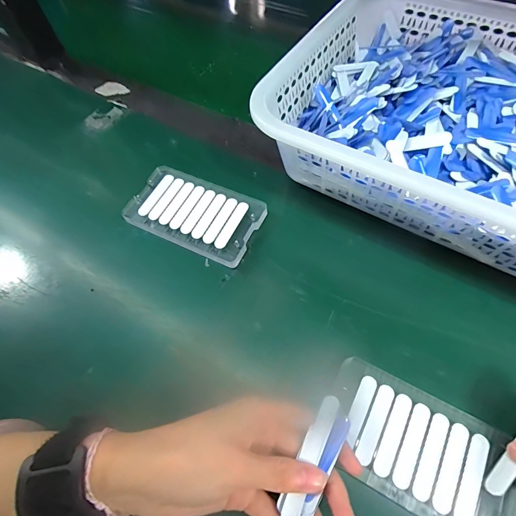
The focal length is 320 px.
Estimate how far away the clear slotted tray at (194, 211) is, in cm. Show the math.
Endpoints: (131, 198), (247, 249)
True size ≈ 12.0 cm
Size in the image = sqrt((247 - 131)^2 + (249 - 198)^2) = 127 px
Depth = focal length * true size / size in the image = 320 * 12.0 / 127 = 30.2 cm
